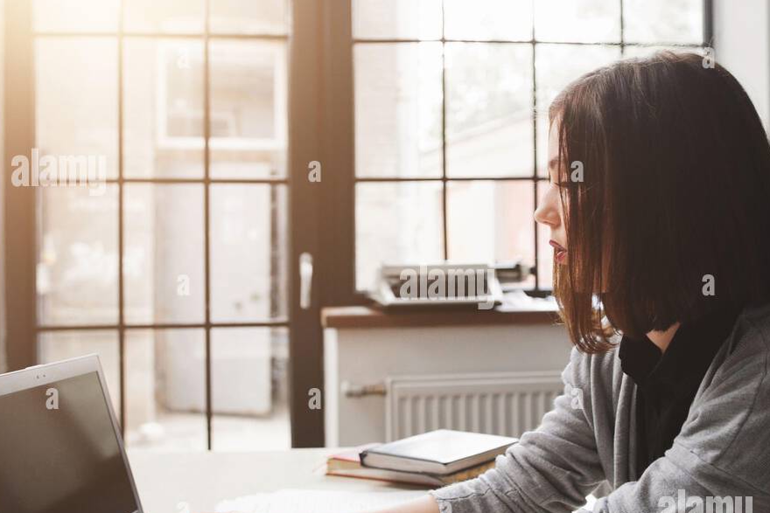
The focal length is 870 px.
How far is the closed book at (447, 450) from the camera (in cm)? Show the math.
Endpoints: (374, 468), (509, 437)
Physical size ≈ 23.7 cm
Apparent size = √((509 − 374)² + (468 − 437)²) = 139 px
Depth = focal length × physical size / apparent size = 870 × 23.7 / 139 = 148.3 cm
